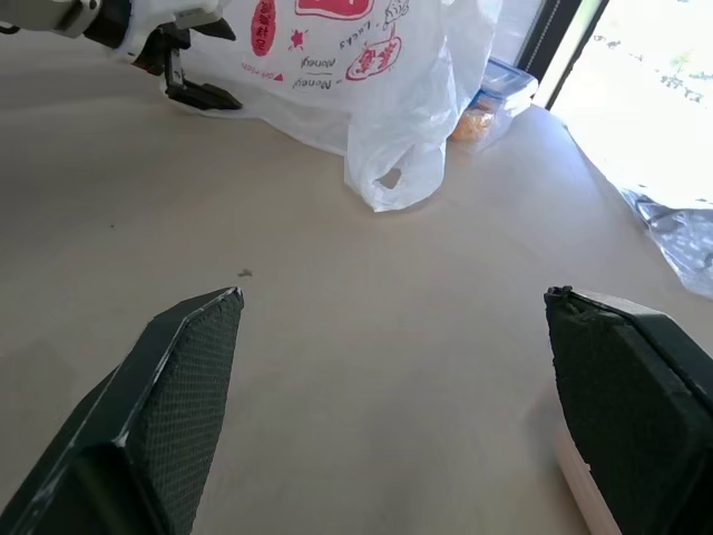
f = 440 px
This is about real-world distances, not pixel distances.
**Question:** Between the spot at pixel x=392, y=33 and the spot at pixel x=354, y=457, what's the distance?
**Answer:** About 0.332 m

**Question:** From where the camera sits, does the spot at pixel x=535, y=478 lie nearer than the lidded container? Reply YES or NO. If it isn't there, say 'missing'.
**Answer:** YES

